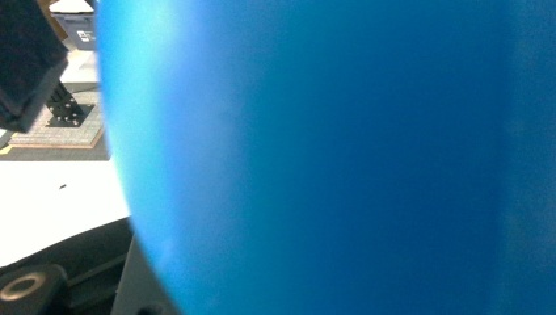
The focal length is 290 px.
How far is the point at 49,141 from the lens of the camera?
1390 millimetres

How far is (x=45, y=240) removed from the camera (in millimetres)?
1052

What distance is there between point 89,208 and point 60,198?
147 mm

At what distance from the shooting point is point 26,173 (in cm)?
126.0

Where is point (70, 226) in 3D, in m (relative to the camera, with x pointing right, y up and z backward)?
(-0.800, -0.267, -1.091)

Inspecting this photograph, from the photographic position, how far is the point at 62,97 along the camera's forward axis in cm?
144.5

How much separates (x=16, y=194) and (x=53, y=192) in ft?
0.481

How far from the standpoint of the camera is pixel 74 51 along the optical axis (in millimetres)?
1973

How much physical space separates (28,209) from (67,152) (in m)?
0.304

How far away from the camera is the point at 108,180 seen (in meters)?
1.229

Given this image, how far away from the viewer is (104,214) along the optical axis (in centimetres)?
112.2

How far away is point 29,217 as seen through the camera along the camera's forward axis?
1117 millimetres

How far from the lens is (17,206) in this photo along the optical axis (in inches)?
45.29

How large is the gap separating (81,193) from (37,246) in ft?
0.777

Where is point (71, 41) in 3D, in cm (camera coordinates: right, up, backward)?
(-150.2, 84.4, -206.0)

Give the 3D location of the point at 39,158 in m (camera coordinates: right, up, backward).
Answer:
(-1.110, -0.005, -1.321)
